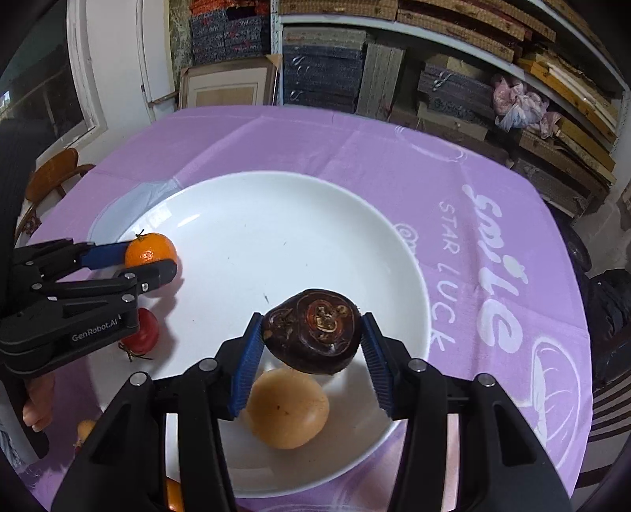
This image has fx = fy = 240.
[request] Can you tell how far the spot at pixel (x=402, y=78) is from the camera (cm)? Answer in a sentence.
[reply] The spot at pixel (x=402, y=78) sits 85.5 centimetres from the camera.
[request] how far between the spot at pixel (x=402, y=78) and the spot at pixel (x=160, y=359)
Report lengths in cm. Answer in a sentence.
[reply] As the crow flies, the spot at pixel (x=402, y=78) to the spot at pixel (x=160, y=359) is 129.4 centimetres.
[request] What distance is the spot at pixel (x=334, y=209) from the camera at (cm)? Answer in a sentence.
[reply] Along the camera's viewing axis, the spot at pixel (x=334, y=209) is 20.8 centimetres out.
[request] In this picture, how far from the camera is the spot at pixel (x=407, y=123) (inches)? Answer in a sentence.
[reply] The spot at pixel (x=407, y=123) lies at roughly 36.7 inches from the camera.
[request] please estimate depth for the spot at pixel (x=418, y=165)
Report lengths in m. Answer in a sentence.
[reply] The spot at pixel (x=418, y=165) has a depth from the camera of 0.321 metres.
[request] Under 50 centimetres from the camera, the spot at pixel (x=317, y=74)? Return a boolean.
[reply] false
